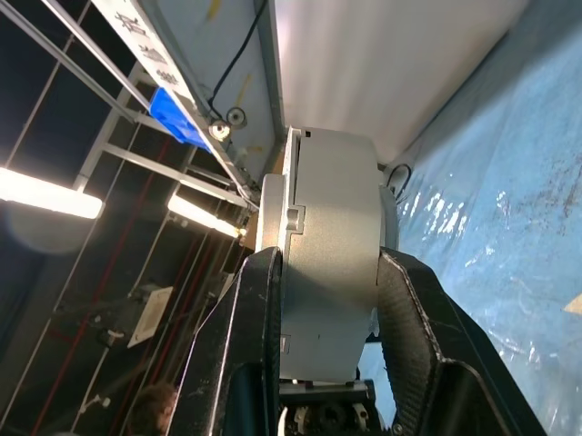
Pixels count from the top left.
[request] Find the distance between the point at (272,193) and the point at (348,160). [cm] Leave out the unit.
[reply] 2.5
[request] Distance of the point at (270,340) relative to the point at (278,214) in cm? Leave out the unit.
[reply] 4.6
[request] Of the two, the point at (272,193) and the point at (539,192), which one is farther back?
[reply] point at (539,192)
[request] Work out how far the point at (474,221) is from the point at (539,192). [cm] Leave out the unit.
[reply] 11.0
